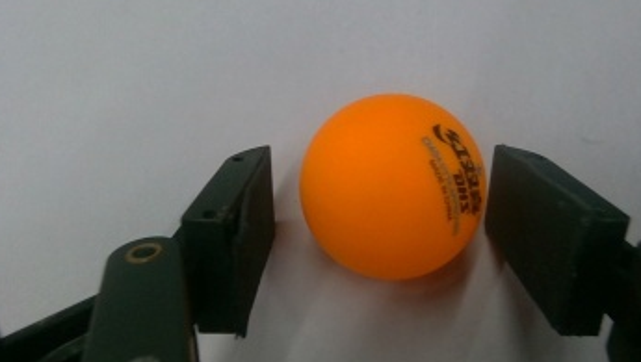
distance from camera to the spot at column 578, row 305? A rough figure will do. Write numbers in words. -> seven centimetres
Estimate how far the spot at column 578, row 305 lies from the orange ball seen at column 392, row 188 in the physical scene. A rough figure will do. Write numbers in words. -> four centimetres
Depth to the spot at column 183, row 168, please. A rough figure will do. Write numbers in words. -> twelve centimetres
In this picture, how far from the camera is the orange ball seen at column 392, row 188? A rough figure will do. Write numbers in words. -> seven centimetres
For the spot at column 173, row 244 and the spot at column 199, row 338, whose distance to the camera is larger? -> the spot at column 199, row 338
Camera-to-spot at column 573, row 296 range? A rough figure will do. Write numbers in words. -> seven centimetres
